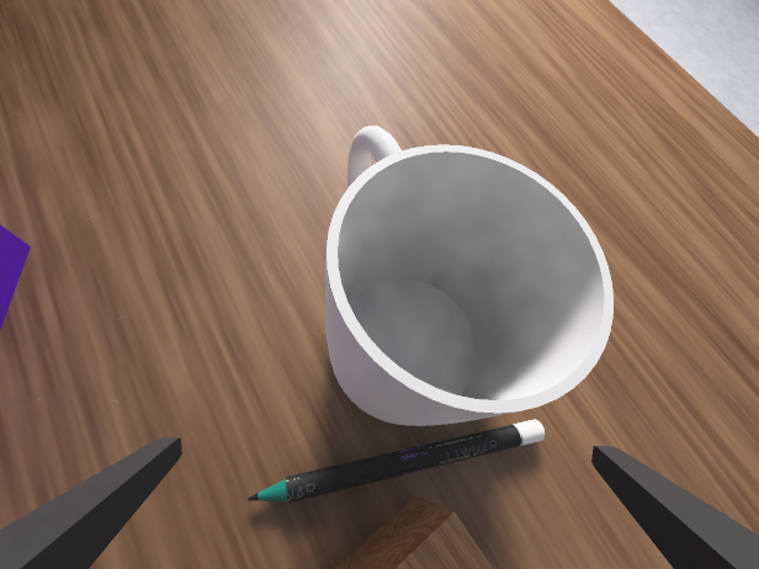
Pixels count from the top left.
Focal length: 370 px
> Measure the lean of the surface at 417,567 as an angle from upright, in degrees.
90°
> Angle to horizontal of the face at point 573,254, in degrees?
90°
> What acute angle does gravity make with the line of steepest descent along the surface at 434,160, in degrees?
0°
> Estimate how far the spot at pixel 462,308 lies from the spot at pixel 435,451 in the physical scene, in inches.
2.9 inches
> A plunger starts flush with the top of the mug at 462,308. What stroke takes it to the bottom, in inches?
3.5 inches
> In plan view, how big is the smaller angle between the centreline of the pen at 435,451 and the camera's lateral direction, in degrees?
12°
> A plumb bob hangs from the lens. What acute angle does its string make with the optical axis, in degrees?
26°
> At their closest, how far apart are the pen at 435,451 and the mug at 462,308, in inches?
0.3 inches
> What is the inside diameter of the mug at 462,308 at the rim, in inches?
3.1 inches
